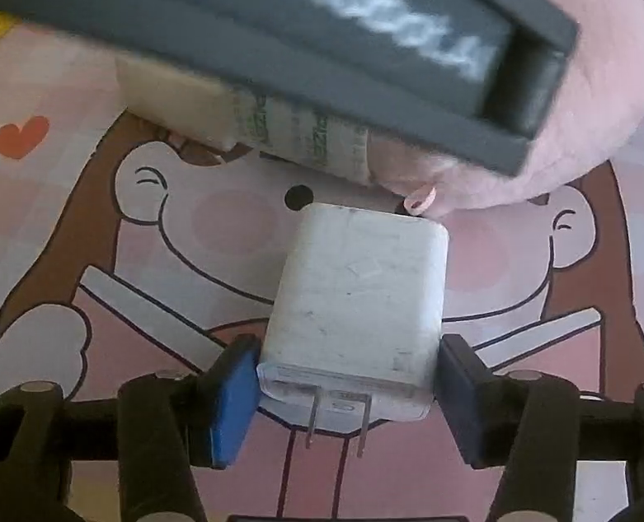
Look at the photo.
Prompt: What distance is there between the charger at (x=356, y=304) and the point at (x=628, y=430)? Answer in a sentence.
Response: Measured point to point, the charger at (x=356, y=304) and the point at (x=628, y=430) are 8.4 centimetres apart.

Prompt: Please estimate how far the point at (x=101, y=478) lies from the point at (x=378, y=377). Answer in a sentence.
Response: Between the point at (x=101, y=478) and the point at (x=378, y=377), the distance is 8.1 centimetres.

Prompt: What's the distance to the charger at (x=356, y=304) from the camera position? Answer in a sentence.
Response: The depth of the charger at (x=356, y=304) is 15.3 centimetres.

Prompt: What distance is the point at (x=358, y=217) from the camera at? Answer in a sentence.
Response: From where the picture was taken, the point at (x=358, y=217) is about 16.9 centimetres away.

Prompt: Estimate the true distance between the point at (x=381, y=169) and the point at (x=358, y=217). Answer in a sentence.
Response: Measured point to point, the point at (x=381, y=169) and the point at (x=358, y=217) are 2.0 centimetres apart.

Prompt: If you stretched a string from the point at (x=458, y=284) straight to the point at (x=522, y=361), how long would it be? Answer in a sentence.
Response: From the point at (x=458, y=284) to the point at (x=522, y=361) it is 3.2 centimetres.

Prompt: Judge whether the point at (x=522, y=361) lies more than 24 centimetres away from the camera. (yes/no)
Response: No

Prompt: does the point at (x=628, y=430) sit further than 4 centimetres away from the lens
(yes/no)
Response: Yes

